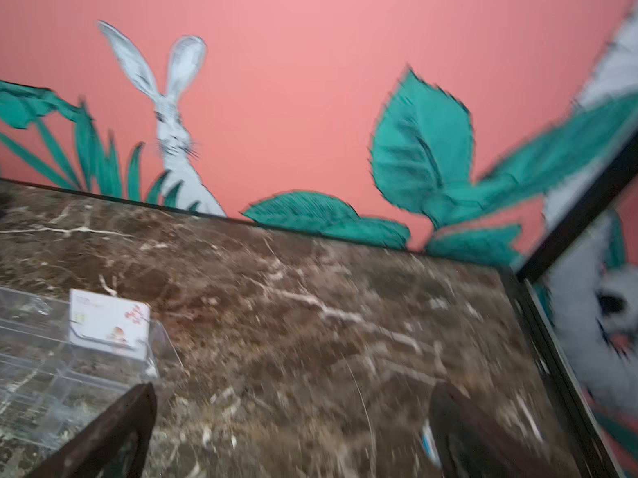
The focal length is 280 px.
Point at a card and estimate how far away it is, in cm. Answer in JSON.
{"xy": [109, 322], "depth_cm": 28.4}
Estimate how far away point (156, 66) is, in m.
0.435
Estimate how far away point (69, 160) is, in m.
0.584
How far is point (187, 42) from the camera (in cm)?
40.6
